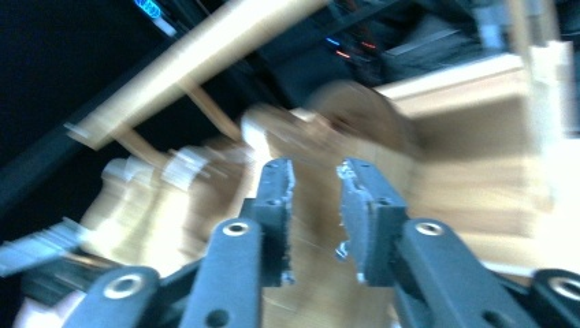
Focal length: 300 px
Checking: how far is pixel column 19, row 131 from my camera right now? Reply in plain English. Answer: Maybe 63 cm.
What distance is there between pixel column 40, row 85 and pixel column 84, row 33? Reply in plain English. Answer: I get 15 cm.
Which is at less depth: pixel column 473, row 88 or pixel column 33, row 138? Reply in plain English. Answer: pixel column 473, row 88
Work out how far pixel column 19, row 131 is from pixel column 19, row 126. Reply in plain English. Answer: Around 1 cm, point to point.
